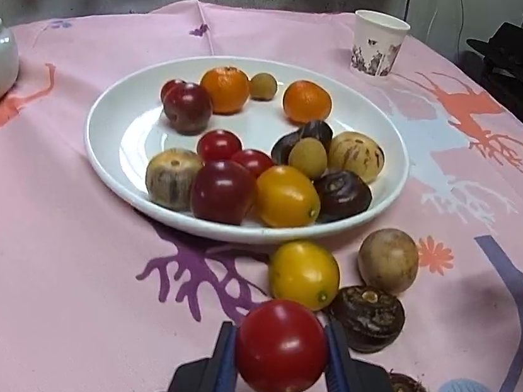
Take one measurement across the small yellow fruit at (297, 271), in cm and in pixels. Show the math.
Actual span ≈ 3.9 cm
Endpoints: (270, 262), (339, 286)
Span in pixels = √((339 - 270)² + (286 - 262)²) = 73 px
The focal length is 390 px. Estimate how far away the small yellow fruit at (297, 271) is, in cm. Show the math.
Distance = focal length × actual span / span in pixels = 390 × 3.9 / 73 = 20.8 cm
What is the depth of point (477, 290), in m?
0.252
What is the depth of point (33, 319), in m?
0.179
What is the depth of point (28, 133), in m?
0.275
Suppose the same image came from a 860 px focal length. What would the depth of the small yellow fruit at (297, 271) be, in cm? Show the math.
Distance = focal length × actual span / span in pixels = 860 × 3.9 / 73 = 45.9 cm
